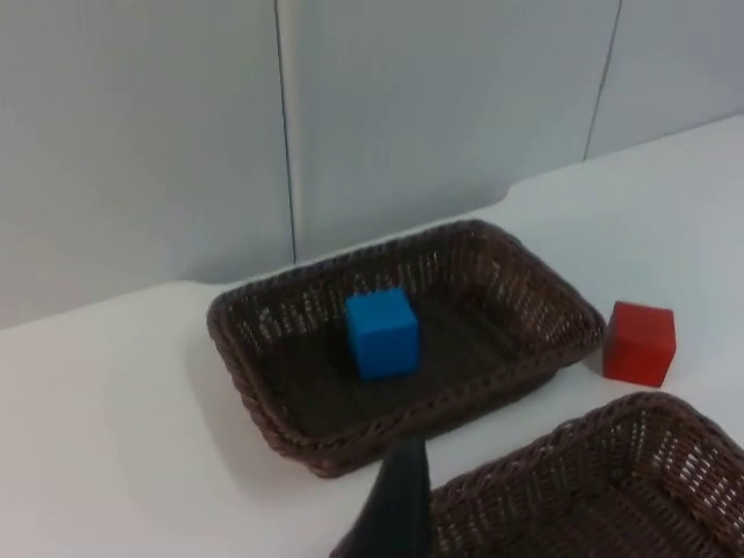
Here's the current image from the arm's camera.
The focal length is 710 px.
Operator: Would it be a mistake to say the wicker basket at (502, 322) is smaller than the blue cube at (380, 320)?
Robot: Yes
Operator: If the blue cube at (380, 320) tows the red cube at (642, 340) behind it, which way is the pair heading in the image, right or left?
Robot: Left
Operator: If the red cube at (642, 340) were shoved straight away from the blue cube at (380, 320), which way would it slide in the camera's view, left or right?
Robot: Right
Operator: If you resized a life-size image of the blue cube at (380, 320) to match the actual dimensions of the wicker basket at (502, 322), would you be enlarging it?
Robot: Yes
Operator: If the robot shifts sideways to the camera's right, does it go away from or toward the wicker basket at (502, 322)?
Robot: Toward
